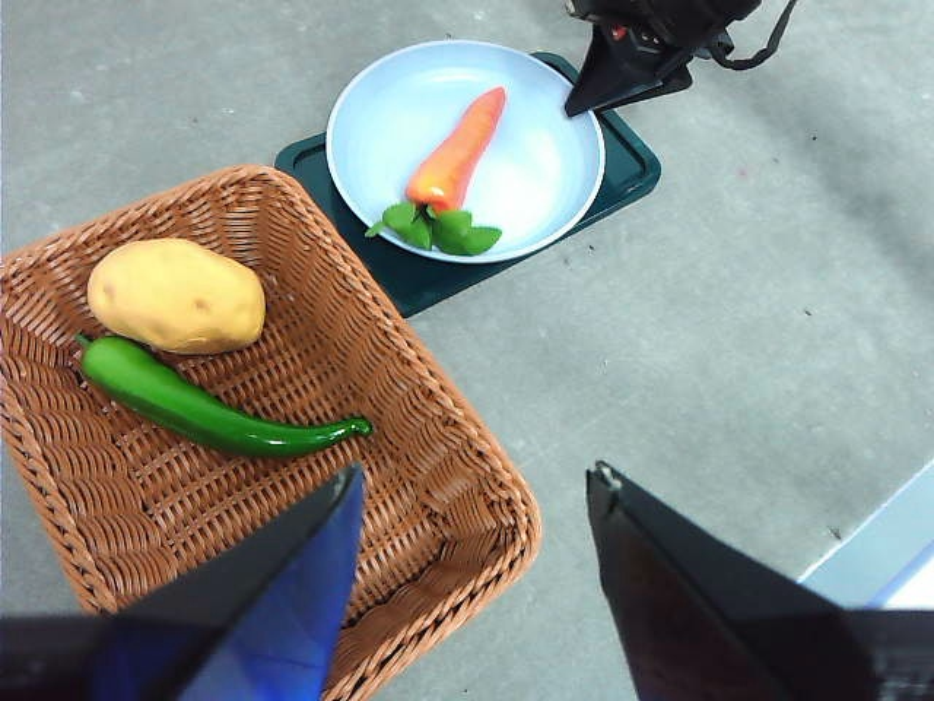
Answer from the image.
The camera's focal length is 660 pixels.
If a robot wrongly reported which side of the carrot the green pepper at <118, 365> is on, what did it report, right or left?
right
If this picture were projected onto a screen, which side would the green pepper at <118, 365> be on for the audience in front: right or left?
left
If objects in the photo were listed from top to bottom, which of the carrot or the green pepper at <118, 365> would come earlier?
the carrot
